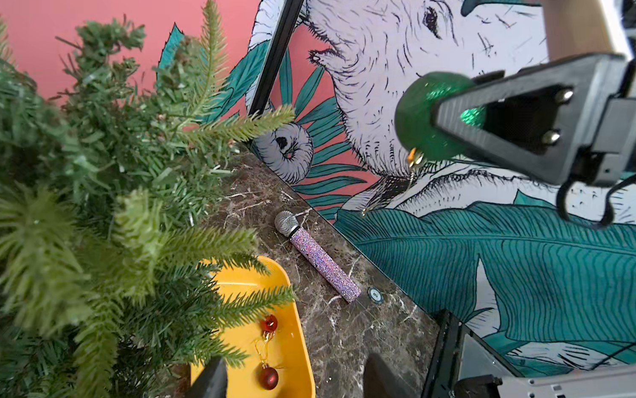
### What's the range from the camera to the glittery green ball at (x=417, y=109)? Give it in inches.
8 in

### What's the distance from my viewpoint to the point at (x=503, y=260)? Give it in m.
0.65 m

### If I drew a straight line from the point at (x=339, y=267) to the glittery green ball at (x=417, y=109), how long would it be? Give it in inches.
18 in

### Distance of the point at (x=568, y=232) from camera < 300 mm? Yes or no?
no

